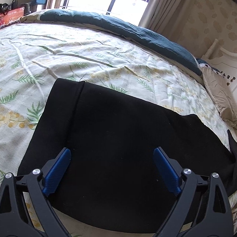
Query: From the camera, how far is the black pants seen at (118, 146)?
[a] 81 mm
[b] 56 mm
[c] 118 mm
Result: [c]
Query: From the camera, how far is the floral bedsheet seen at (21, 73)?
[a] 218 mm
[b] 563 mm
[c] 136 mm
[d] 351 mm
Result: [c]
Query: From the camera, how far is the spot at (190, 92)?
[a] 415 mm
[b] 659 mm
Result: [a]
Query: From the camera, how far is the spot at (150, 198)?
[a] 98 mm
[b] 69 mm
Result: [a]
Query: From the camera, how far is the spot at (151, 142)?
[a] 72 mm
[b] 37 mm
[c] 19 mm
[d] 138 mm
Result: [d]
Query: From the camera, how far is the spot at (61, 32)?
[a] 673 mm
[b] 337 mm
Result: [b]
